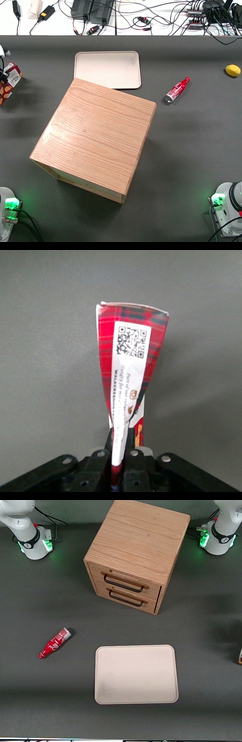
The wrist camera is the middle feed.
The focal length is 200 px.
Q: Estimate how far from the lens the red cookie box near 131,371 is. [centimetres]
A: about 12.0 cm
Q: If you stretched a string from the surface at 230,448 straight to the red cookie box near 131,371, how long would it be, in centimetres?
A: about 20.1 cm
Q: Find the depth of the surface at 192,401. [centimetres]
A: about 23.5 cm
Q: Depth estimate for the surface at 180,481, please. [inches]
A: about 3.6 in
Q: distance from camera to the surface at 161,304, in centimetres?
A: about 22.8 cm
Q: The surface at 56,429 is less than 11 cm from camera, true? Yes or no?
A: no
